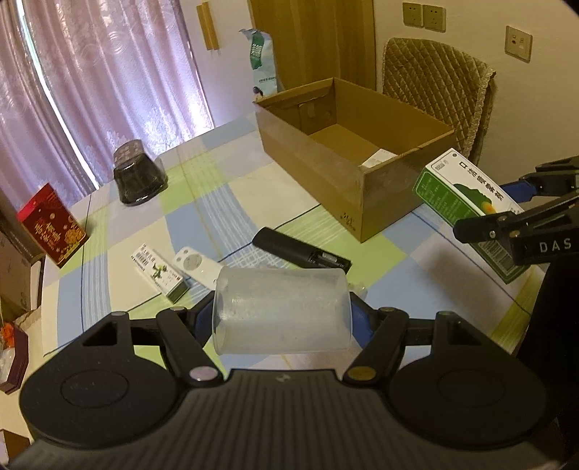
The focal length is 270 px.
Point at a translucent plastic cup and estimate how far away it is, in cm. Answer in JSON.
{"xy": [264, 310], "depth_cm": 12.8}
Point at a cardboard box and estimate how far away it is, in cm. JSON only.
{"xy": [322, 129], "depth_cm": 62.9}
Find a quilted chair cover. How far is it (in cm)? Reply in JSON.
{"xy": [425, 74], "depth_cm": 67.9}
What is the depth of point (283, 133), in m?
0.442
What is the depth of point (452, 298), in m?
0.302
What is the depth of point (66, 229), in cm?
43.9
